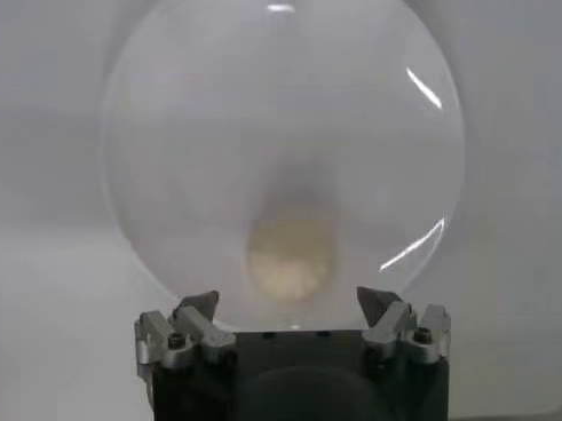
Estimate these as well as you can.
Find the distance between the surface at (551,375) and the camera. [centimetres] Round it.

41 centimetres.

How far off is the surface at (20,168) from whoever took this picture in centimetres? Round it.

31 centimetres.

How far back from the lens is the surface at (30,275) in centimetres? Round it.

32 centimetres.

How far back from the lens is the surface at (134,271) in centimetres? Round it.

33 centimetres.

Depth reading at the surface at (493,378) in centimetres? Round it.

40 centimetres.

From this vantage point, how far off is the surface at (34,243) in centimetres? Round it.

32 centimetres.

